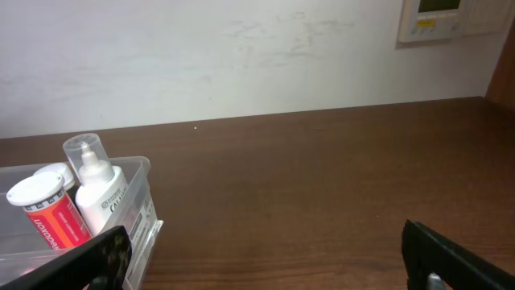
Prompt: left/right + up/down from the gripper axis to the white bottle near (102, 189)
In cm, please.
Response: Go 14.6 centimeters left and 7.1 centimeters down.

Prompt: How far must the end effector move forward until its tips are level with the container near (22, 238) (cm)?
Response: Approx. 18.0 centimeters.

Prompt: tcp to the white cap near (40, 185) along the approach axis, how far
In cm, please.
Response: Close to 9.4 centimeters.

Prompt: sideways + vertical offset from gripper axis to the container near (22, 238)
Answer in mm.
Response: Move the gripper 303 millimeters left and 178 millimeters down.

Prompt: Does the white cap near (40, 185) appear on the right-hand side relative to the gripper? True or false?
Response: False.

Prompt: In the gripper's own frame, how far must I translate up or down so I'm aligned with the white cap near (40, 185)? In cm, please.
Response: Move the gripper 4.0 centimeters down.

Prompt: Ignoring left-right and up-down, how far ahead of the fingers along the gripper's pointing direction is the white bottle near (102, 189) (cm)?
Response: Approximately 13.3 centimeters.

